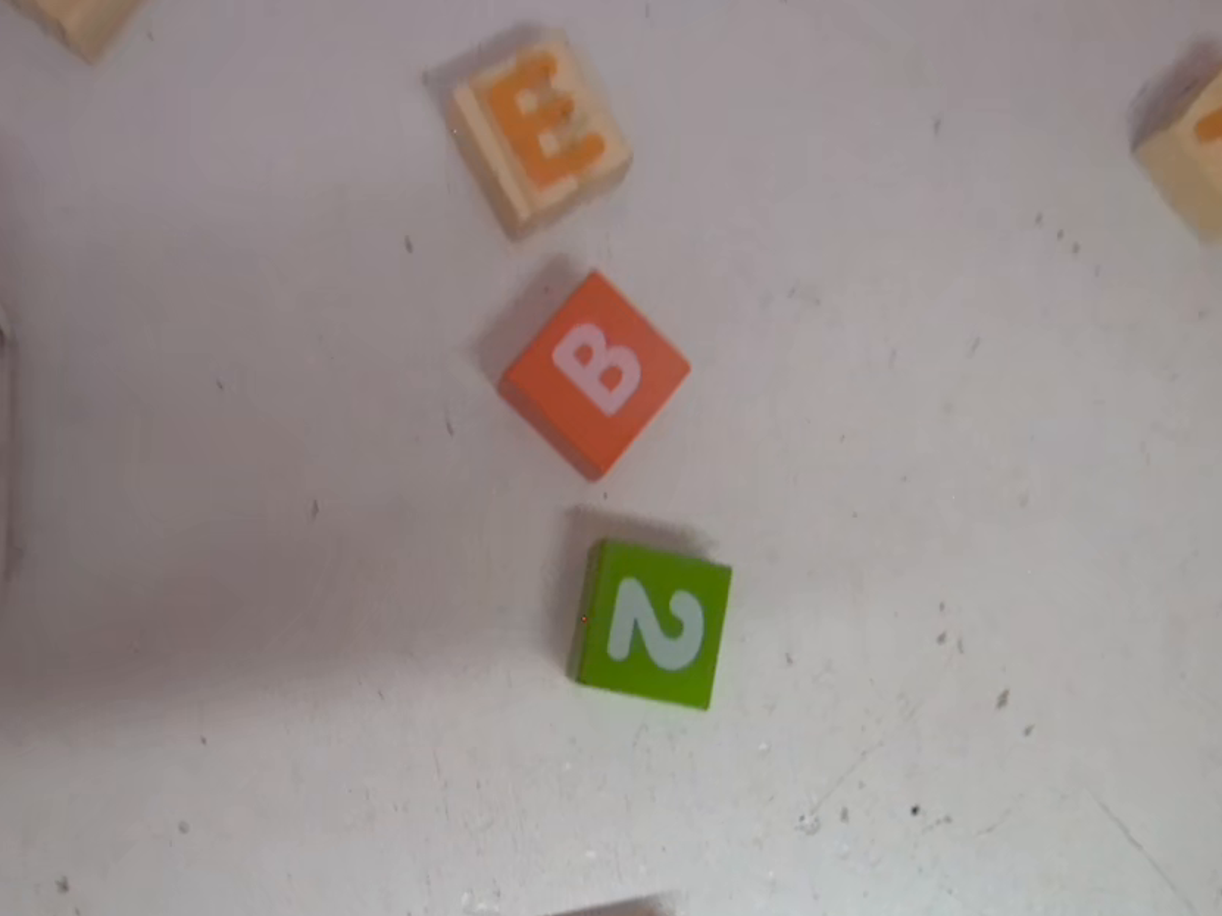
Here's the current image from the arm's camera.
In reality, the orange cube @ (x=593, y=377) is 0.029 metres wide.
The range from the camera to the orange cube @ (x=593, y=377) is 0.210 metres.
